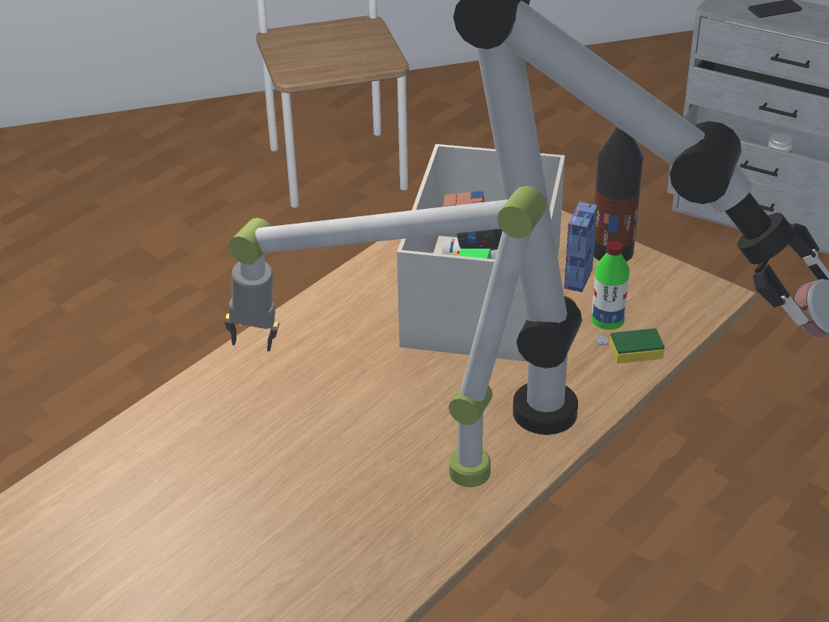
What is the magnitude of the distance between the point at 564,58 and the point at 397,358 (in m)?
0.780

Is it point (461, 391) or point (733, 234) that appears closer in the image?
point (461, 391)

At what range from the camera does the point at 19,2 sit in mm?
4785

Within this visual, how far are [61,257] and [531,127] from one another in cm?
265.2

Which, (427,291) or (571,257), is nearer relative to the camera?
(427,291)

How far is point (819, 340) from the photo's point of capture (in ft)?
13.107

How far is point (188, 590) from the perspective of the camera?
6.962 feet

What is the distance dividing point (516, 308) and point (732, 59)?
1966 mm

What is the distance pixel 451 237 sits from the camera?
2864 millimetres

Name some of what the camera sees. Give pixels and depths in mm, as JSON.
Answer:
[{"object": "sponge", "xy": [636, 346], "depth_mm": 2530}, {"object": "box", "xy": [580, 246], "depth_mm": 2648}]

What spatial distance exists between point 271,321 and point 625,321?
72.7 centimetres

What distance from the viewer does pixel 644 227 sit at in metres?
4.467

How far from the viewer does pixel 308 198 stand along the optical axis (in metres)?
4.635

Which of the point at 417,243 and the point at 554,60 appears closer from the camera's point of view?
the point at 554,60

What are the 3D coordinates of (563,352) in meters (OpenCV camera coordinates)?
(0.246, 0.069, 2.269)

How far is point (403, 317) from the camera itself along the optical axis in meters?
2.539

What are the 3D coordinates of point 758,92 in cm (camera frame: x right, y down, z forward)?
(102.7, -65.0, 408.3)

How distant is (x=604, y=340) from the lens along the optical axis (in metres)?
2.586
